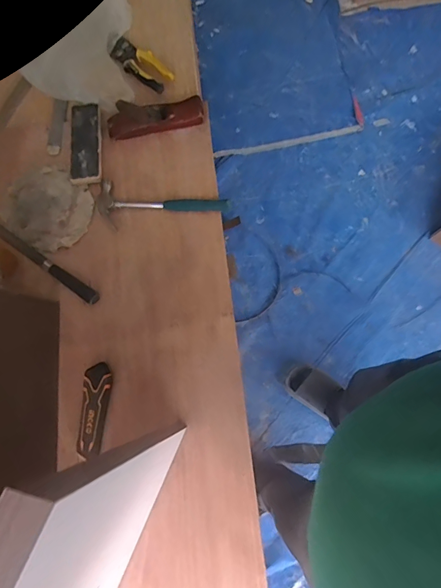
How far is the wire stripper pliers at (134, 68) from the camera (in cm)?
82.9
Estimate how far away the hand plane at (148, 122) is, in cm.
77.3
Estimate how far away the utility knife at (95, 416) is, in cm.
66.7
